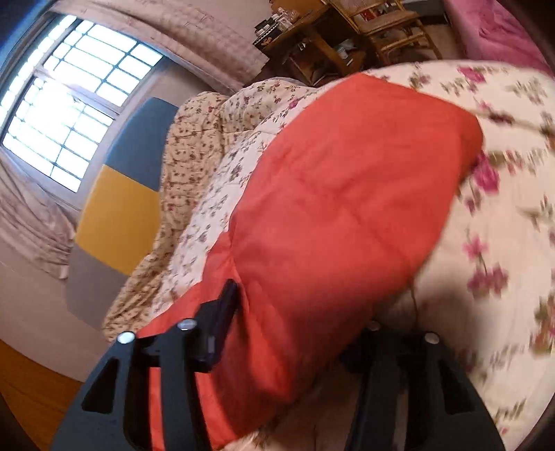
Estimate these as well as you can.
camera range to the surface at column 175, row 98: 94 centimeters.
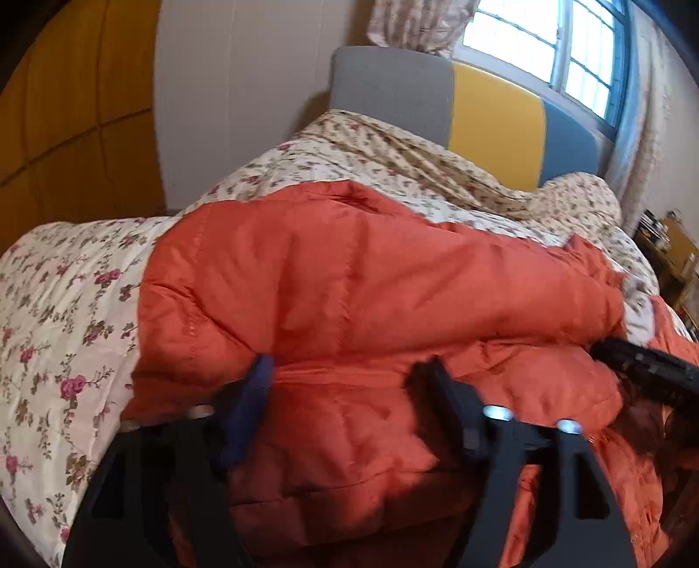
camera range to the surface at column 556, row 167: 70 centimeters.
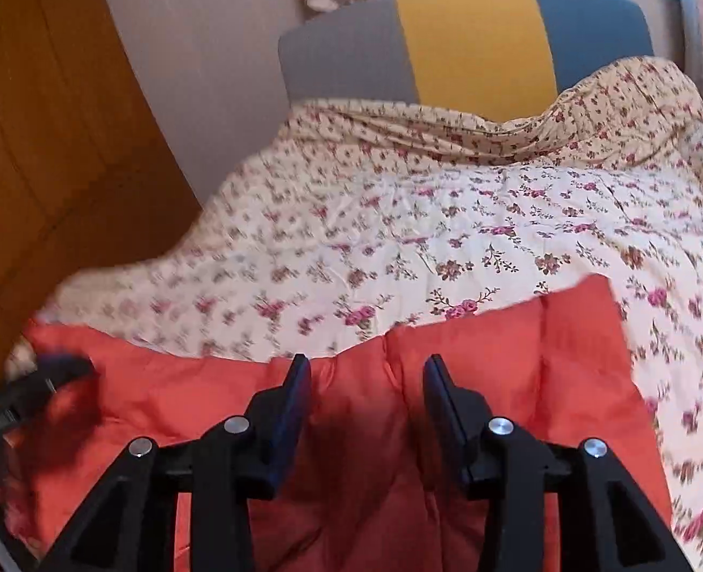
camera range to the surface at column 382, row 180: 60 centimeters.
